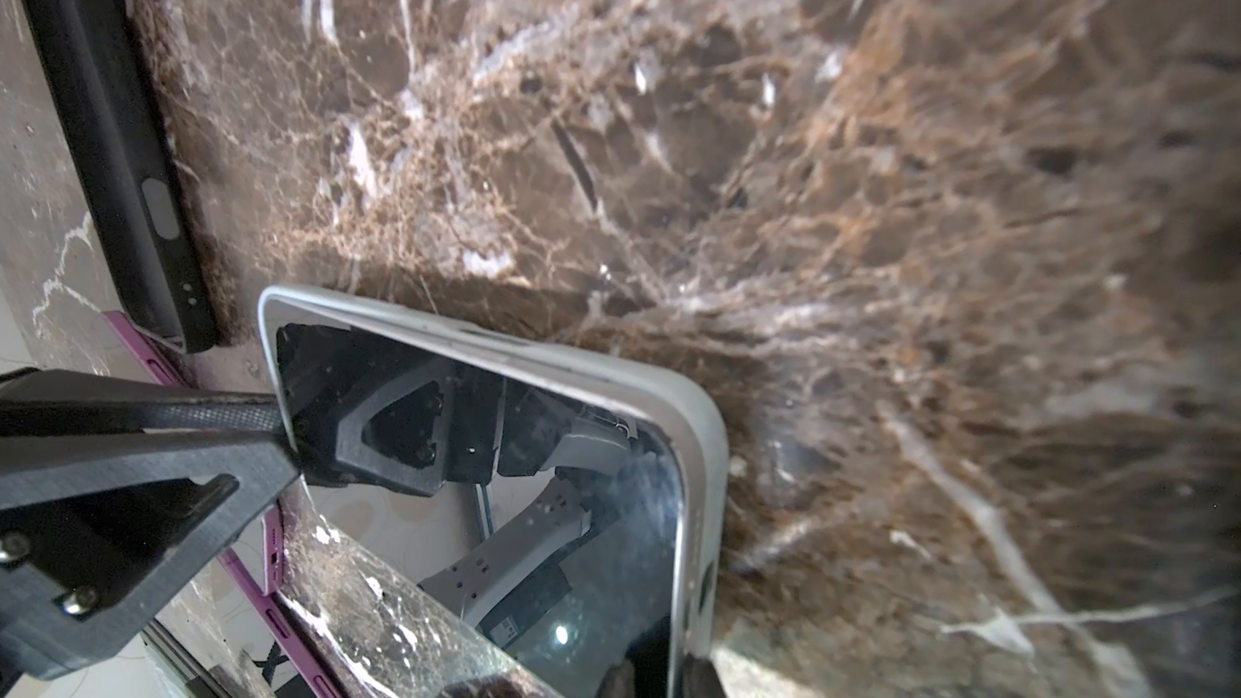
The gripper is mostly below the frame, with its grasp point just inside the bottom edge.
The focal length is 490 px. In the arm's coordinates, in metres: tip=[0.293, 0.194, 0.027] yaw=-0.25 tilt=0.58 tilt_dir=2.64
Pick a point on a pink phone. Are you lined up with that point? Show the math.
Pink phone: at (303, 657)
Going straight down, the gripper lands at: (655, 688)
Offset right in the picture ≈ -0.214 m
Offset up in the picture ≈ -0.109 m (as if seen from straight overhead; perspective puts the point's pixel above the landing spot)
Picture right, in the arm's axes = (cos(yaw), sin(yaw)) = (cos(-0.25), sin(-0.25)) = (0.969, -0.247)
Picture up, in the arm's axes = (-sin(yaw), cos(yaw)) = (0.247, 0.969)
Move = offset right × picture right + offset up × picture up = -0.214 × (0.969, -0.247) + (-0.109) × (0.247, 0.969) = (-0.234, -0.053) m
Goal = tip + move = (0.293, 0.194) + (-0.234, -0.053) = (0.059, 0.141) m
Length of the move = √((-0.234)² + (-0.053)²) = 0.240 m
Lined up (within 0.02 m)? 0.240 ≥ 0.02, so no
